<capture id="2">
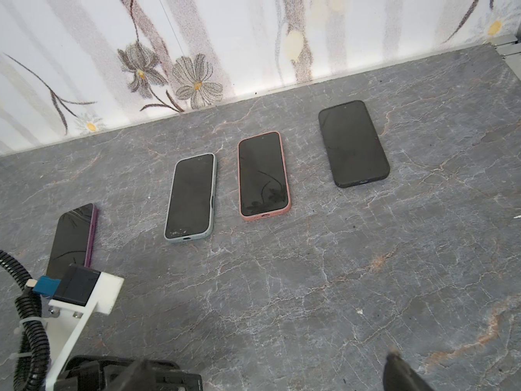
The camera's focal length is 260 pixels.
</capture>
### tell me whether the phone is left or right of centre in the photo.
Right.

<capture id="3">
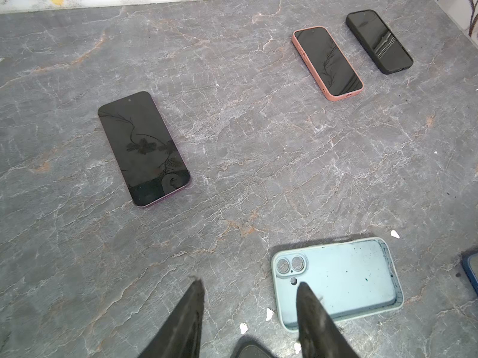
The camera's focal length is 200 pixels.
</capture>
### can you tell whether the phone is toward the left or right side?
Left.

